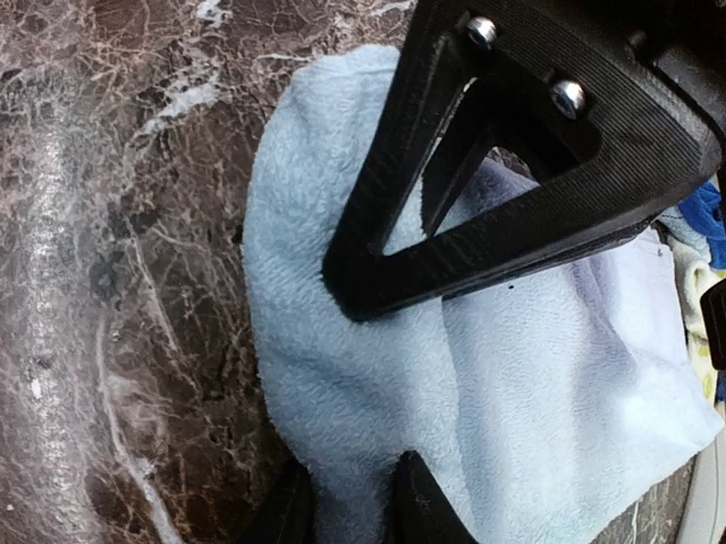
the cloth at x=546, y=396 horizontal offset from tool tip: 69 mm to the right
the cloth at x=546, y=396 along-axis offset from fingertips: 31 mm
